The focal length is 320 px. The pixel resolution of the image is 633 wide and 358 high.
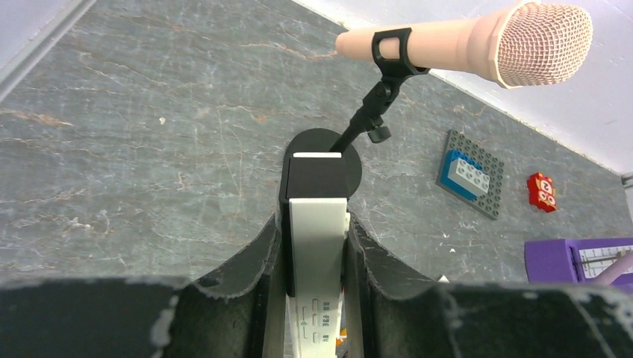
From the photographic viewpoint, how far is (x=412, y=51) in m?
0.253

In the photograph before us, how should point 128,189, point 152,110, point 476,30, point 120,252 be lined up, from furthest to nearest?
point 152,110, point 128,189, point 120,252, point 476,30

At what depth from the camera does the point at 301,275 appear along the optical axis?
0.123 meters

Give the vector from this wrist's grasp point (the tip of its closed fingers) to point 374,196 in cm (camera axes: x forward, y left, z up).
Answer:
(33.2, -8.1, -0.6)

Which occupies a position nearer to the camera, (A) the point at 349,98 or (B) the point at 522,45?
(B) the point at 522,45

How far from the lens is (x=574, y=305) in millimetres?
33

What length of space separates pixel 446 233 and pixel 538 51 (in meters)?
0.377

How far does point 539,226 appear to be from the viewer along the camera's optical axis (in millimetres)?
595

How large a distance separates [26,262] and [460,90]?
2.375 ft

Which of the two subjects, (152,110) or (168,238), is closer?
(168,238)

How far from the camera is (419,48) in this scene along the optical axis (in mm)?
246

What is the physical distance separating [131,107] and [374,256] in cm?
40.9

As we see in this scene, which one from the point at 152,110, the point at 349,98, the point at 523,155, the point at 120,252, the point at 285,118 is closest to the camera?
the point at 120,252

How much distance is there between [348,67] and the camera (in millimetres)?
567

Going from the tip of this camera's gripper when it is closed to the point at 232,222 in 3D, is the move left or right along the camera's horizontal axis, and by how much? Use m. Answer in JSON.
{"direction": "left", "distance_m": 0.105}

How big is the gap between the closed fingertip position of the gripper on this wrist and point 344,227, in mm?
41

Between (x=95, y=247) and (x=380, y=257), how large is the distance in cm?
34.4

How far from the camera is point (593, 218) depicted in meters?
0.671

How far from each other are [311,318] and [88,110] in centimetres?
38.5

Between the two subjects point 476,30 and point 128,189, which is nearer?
point 476,30

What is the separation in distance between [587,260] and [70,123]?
0.723 m

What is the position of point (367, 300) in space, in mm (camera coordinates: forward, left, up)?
(70, -10, -26)

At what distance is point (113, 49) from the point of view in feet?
1.365

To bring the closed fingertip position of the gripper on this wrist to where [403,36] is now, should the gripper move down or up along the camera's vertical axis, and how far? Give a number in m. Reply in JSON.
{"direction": "up", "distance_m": 0.133}

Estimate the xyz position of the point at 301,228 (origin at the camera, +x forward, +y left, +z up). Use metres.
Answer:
(0.109, 0.007, -0.017)

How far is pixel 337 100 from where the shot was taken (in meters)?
0.527

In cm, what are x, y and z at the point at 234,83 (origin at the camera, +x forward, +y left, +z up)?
(46.6, 12.6, 13.9)
